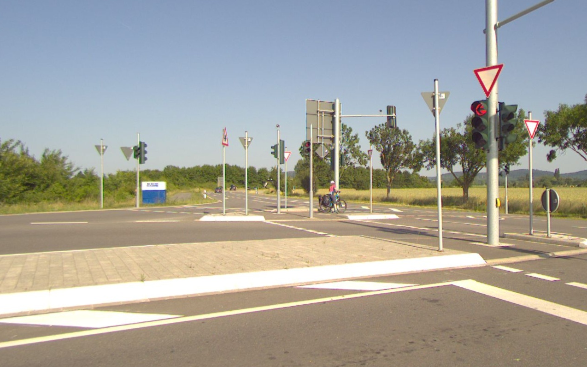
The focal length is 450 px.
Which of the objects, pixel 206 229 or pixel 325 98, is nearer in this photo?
pixel 206 229

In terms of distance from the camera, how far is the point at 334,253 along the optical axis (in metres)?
7.85

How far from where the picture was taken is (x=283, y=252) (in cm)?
793

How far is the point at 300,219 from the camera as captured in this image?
17142mm

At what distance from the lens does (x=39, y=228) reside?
12110 millimetres

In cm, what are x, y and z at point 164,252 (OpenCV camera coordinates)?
(-218, 113, 790)

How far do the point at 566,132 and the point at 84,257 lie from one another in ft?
129

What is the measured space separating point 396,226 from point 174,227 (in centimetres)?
690

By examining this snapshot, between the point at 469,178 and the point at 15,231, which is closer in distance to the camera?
the point at 15,231

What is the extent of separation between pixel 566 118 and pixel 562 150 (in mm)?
4742

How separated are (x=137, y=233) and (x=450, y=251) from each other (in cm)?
761

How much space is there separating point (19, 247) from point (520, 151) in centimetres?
4659

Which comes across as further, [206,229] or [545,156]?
[545,156]

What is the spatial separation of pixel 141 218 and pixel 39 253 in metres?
7.69

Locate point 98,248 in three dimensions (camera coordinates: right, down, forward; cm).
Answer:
(-341, 110, 828)

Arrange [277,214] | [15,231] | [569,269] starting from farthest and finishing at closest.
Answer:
[277,214]
[15,231]
[569,269]

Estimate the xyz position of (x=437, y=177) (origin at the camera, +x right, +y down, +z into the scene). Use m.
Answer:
(2.84, -0.11, 8.74)

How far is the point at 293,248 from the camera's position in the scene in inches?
332

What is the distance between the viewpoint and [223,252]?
7858 millimetres

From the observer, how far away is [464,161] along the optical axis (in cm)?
4547

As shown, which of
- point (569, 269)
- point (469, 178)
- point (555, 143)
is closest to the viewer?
point (569, 269)

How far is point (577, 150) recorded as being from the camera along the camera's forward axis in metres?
33.2

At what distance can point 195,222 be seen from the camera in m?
14.6
